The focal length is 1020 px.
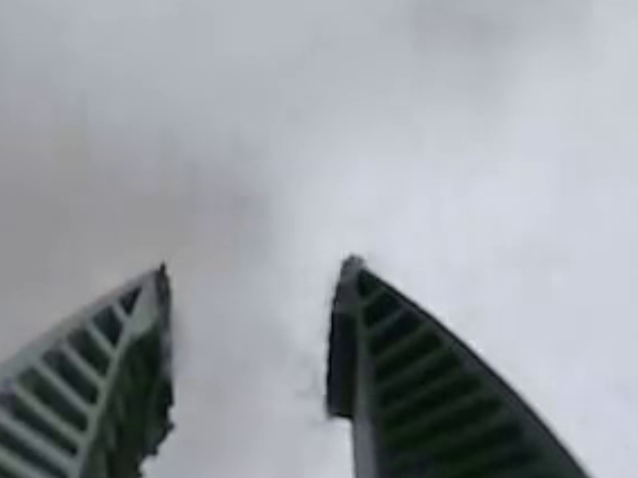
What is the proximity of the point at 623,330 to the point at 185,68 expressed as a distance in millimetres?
76

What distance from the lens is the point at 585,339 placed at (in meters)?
0.152

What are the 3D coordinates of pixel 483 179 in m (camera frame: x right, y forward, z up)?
(0.024, 0.153, 0.009)

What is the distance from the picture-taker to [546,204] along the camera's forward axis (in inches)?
5.99

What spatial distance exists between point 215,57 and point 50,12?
0.029 meters

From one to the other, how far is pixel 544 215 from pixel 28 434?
85 mm

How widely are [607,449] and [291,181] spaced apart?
5.9 cm

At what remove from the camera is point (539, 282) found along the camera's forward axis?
15.3 centimetres

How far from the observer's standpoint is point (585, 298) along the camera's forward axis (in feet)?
0.499

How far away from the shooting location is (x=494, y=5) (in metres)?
0.152

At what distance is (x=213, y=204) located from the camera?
16.0 centimetres

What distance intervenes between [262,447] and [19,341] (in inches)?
1.69

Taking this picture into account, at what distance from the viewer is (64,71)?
0.532ft

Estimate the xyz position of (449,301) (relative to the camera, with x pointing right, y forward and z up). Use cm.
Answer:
(1.9, 15.5, -0.9)

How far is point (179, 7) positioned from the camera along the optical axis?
15.9 cm

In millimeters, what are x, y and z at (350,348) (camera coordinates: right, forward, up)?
(3, 117, -12)

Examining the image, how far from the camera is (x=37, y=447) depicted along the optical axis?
95mm

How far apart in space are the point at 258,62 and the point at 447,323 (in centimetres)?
4.9
